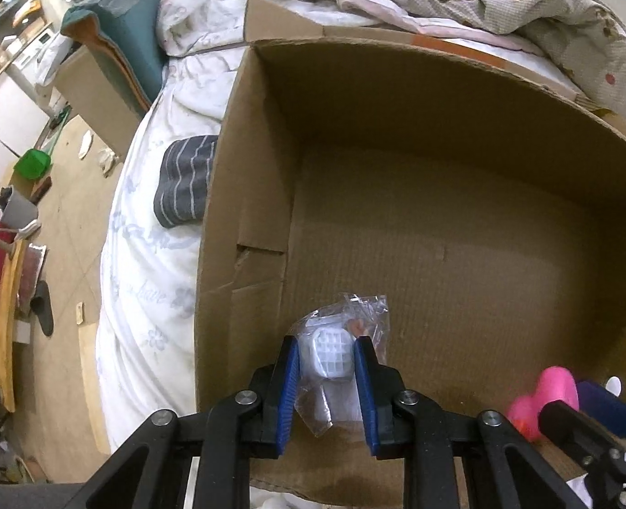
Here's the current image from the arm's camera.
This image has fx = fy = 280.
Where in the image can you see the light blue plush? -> Not in this picture.
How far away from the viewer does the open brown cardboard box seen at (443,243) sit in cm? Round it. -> About 17 centimeters.
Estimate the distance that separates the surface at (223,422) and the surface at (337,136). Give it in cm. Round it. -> About 16 centimeters.
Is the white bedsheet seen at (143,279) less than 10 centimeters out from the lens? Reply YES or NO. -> NO.
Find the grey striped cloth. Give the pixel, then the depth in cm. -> (184,181), 22 centimeters
